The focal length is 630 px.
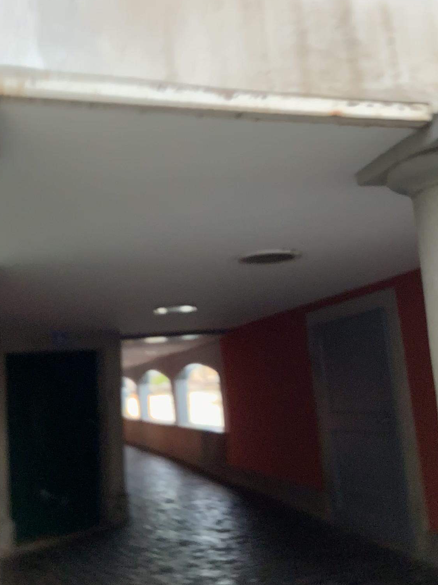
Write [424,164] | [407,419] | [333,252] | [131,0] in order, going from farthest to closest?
[407,419]
[333,252]
[424,164]
[131,0]

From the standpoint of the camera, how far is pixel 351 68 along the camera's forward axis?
172cm

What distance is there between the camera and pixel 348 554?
16.1ft

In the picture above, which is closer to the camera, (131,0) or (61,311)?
(131,0)

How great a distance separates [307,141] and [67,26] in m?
0.76

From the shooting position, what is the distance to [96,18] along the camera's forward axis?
1.50m

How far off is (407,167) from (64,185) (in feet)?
3.69

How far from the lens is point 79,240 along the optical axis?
296 cm

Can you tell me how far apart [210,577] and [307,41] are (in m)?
3.98

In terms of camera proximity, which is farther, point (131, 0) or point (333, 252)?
point (333, 252)

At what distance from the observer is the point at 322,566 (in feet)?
15.4

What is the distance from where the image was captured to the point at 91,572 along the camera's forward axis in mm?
4845

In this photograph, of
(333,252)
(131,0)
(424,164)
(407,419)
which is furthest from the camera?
(407,419)

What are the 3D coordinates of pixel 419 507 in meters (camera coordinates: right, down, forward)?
(1.50, 1.61, 4.75)

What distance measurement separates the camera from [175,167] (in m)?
2.03

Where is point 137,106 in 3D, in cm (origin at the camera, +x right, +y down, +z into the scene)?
(-20, -46, 157)

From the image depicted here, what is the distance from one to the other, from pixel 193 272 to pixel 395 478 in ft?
7.90

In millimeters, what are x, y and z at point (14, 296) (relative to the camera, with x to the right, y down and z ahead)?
(-1357, 25, 4248)

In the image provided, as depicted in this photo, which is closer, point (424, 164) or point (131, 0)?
point (131, 0)

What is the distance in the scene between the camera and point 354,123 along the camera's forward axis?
1.75 m

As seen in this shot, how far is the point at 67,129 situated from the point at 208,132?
0.38 m

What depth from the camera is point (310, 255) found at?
370 cm

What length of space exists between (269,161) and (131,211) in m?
0.71
